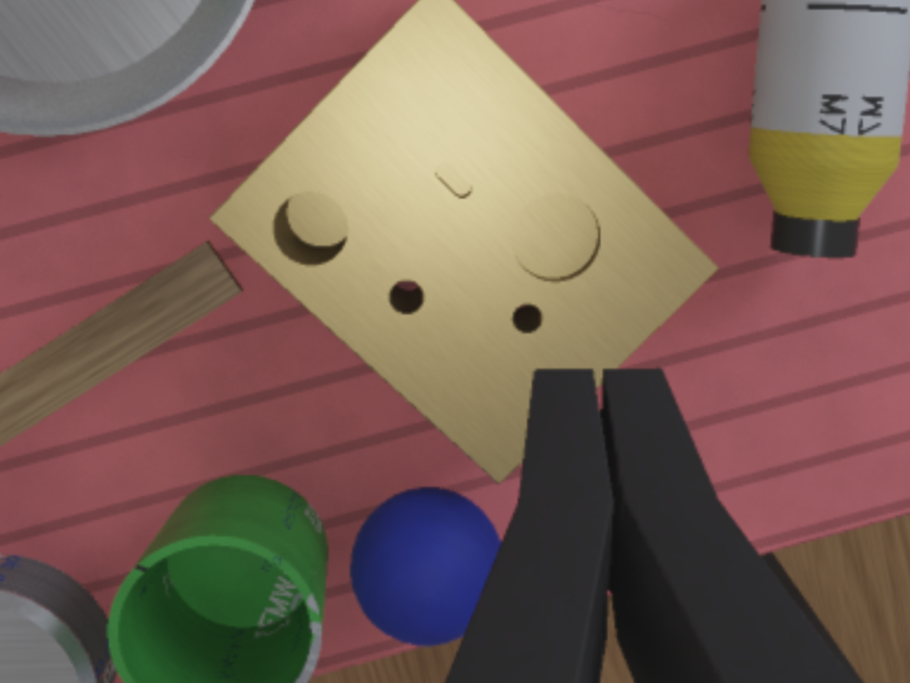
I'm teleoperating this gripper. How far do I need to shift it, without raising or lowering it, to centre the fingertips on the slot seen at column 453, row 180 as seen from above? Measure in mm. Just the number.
9
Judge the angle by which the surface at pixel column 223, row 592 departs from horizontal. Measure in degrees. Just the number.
0
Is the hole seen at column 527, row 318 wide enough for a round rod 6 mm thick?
Yes.
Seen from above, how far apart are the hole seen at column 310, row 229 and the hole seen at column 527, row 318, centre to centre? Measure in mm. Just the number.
79
